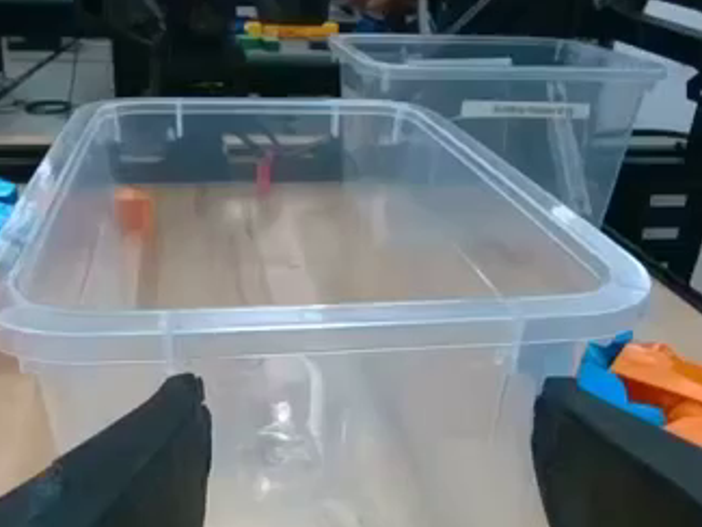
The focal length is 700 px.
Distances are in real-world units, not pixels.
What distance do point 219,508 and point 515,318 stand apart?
10.1cm

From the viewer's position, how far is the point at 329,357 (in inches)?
6.87

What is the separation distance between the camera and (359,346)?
0.540ft

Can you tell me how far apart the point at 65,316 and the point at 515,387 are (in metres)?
0.117

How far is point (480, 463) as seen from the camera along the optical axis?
0.207 m

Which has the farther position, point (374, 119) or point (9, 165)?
point (9, 165)

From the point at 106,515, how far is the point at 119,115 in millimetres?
327

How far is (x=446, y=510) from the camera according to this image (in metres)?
0.217

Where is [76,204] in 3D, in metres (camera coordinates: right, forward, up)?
(-0.103, 0.257, 0.022)

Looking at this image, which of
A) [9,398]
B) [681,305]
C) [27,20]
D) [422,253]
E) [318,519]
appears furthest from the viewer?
[27,20]

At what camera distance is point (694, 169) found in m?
0.830

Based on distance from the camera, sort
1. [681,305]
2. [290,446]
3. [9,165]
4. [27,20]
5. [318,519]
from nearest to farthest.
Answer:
1. [290,446]
2. [318,519]
3. [681,305]
4. [9,165]
5. [27,20]

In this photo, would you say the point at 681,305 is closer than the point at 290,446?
No

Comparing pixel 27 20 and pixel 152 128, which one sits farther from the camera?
pixel 27 20

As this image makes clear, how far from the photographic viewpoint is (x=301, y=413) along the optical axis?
0.184 meters

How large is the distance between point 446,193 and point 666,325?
250 millimetres

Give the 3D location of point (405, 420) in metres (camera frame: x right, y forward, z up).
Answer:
(0.015, 0.193, -0.043)

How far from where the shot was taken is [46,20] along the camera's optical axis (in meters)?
0.990

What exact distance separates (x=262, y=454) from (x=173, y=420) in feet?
0.358

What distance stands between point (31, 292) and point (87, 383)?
3.4 cm

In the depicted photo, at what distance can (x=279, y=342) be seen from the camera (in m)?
0.161

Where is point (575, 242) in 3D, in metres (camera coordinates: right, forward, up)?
(0.068, 0.217, 0.006)

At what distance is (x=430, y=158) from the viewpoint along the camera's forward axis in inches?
13.03
